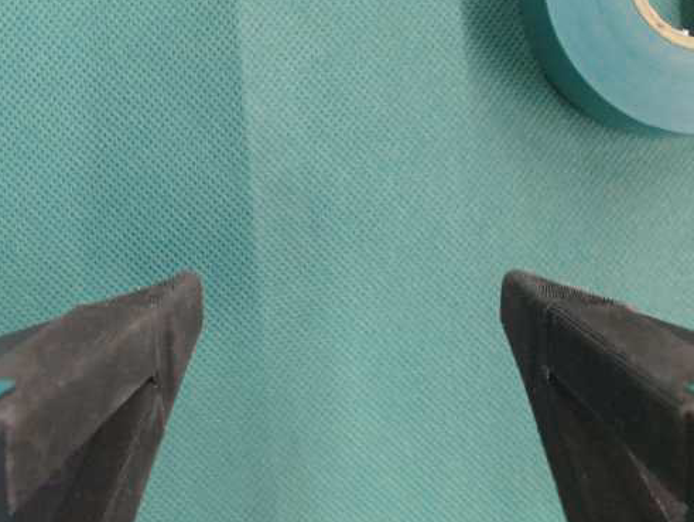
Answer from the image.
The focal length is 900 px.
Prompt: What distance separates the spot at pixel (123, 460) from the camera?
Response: 13.3 cm.

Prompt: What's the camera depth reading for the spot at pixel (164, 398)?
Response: 15.4 cm.

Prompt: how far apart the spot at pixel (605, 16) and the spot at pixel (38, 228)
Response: 13.2 cm.

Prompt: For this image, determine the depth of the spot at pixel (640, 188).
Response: 21.8 cm.

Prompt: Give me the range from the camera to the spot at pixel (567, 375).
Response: 13.1 cm.

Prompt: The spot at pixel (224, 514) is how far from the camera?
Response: 20.8 cm.

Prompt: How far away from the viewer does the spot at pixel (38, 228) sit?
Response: 19.8 cm.

